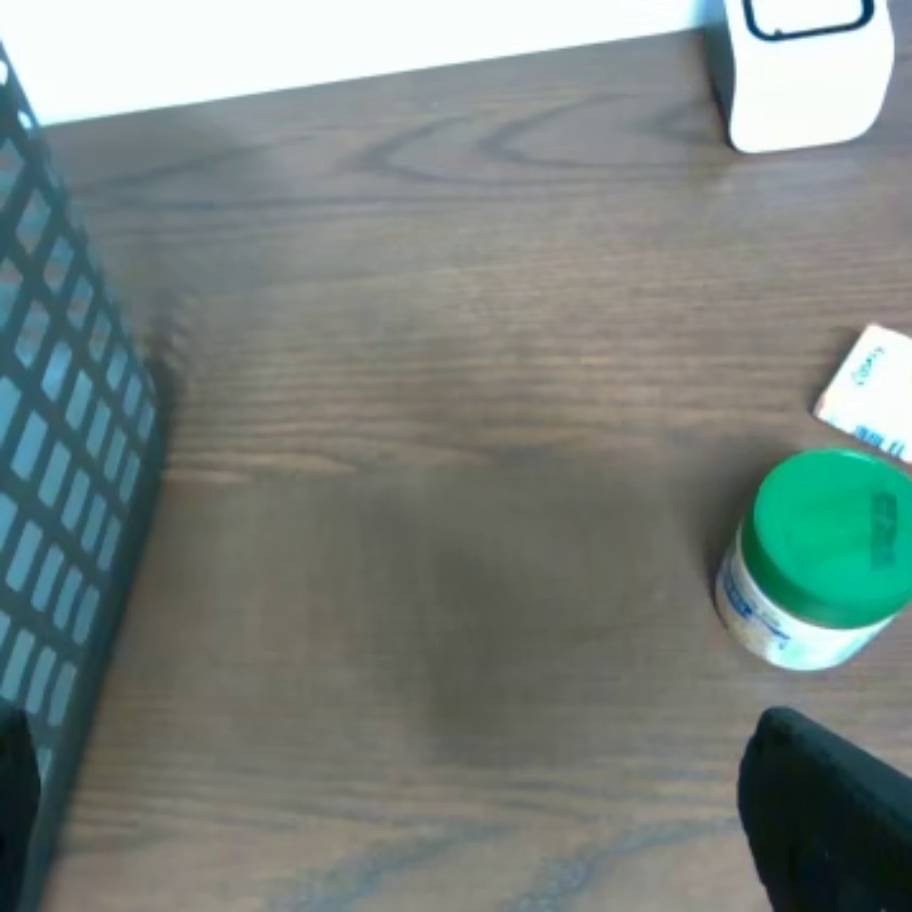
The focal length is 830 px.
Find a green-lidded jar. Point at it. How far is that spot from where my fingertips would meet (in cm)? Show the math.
Where the fingertips would meet: pixel (376, 752), depth ≈ 9.5 cm
Green-lidded jar: pixel (831, 559), depth ≈ 30.4 cm
Forward = object depth − fingertip depth = 30.4 − 9.5 = 20.9 cm
Right of the fingertips ≈ 16.6 cm
Down from the fingertips ≈ 0.3 cm
Total distance = √(forward² + right² + down²) = √(20.9² + 16.6² + 0.3²) = 26.7 cm
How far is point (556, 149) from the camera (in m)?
0.55
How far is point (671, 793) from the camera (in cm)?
34.8
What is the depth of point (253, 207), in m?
0.57
